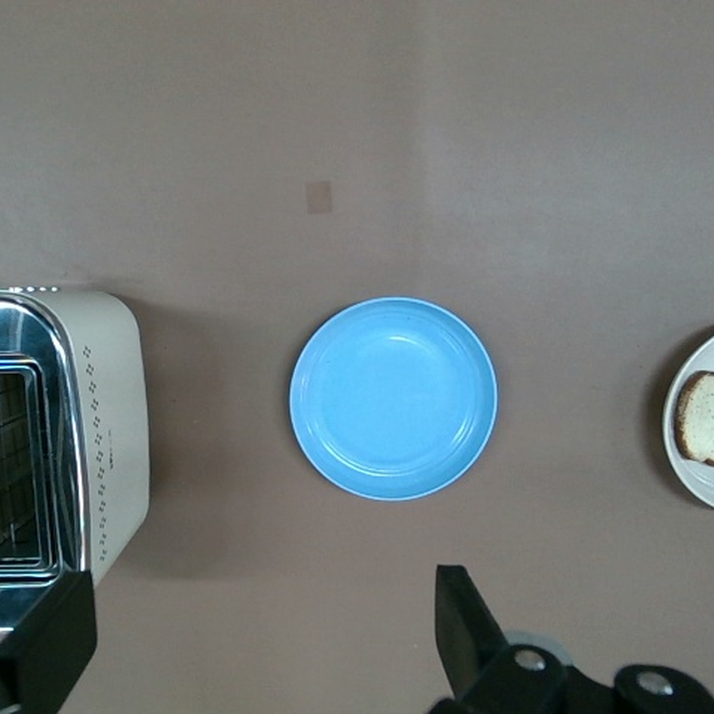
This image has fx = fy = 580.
<question>Which half of a non-mirrored copy of this photo contains the toaster, right or left?</question>
<answer>left</answer>
<question>Gripper shoves the toaster sideways, camera view: which way does it go, right or left?</question>
<answer>left</answer>
